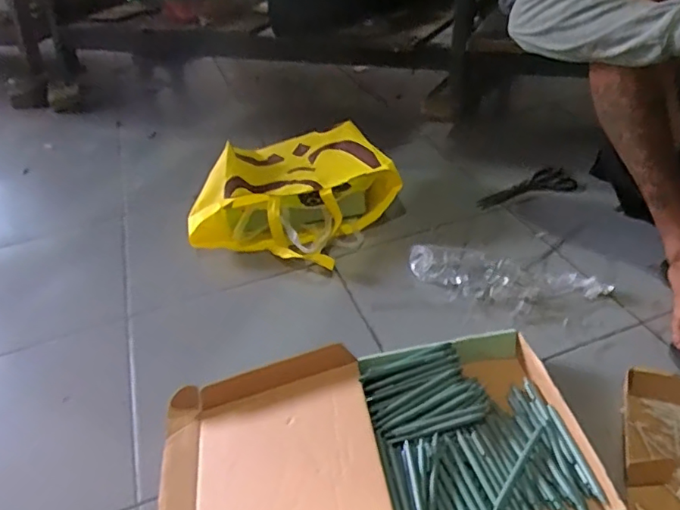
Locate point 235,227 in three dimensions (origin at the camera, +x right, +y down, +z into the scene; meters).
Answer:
(-0.219, -0.058, 1.188)

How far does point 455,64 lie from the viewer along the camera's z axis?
1483 mm

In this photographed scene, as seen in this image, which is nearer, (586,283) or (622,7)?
(622,7)

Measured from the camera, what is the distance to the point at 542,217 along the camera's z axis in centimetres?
119.6

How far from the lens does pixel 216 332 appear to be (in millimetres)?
1039

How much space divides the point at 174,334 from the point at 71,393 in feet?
0.624

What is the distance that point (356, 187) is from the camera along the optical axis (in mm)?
1195

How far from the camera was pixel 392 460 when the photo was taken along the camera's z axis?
2.390 feet

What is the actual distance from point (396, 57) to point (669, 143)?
99.6 centimetres

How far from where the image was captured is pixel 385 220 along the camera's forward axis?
1.258 m

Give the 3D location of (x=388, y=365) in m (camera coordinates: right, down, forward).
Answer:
(0.072, 0.163, 0.835)

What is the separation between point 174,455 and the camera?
2.576 feet

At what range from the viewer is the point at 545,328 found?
3.089ft

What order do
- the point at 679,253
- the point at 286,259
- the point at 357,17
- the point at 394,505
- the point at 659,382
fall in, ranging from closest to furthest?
the point at 394,505
the point at 659,382
the point at 679,253
the point at 286,259
the point at 357,17

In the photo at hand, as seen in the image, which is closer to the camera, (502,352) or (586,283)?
(502,352)

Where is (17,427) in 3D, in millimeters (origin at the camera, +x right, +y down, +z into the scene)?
(-506, 272, 892)

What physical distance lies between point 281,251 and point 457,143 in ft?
1.982

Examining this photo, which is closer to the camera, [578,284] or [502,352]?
[502,352]

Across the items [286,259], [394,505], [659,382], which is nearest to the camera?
[394,505]

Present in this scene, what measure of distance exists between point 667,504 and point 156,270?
944 mm

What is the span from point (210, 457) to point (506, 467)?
39.9 centimetres

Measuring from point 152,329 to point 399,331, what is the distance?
44.6 cm

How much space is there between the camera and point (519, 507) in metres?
0.680
